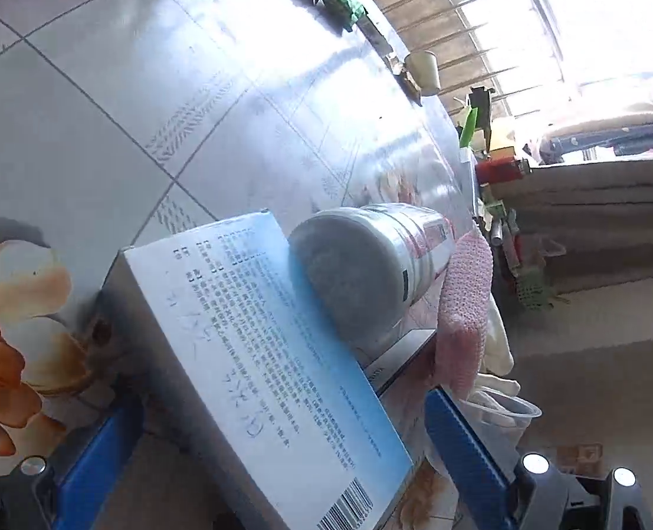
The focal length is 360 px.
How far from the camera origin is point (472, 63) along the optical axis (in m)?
1.775

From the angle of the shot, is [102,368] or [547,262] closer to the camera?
[102,368]

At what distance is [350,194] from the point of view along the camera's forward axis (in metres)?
0.288

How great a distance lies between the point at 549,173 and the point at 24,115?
1384 mm

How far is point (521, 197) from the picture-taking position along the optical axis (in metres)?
1.256

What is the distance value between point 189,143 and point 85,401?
132 millimetres

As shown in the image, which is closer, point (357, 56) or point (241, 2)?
point (241, 2)

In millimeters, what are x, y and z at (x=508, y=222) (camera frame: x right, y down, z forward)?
(640, -157, 1158)

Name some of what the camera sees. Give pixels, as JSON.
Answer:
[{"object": "grey lid", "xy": [372, 272]}]

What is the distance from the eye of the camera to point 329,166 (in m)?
0.274

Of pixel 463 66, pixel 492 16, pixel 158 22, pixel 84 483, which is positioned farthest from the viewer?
pixel 463 66

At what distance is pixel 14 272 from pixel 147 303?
0.057 m

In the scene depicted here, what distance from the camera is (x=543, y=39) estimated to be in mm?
1476

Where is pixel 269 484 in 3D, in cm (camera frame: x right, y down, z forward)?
(-1.6, 6.5, 9.2)

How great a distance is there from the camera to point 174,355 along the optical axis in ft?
0.296

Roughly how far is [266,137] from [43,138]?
14.0 cm

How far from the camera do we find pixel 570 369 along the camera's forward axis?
122.8 cm

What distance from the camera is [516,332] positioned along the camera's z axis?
1351 millimetres
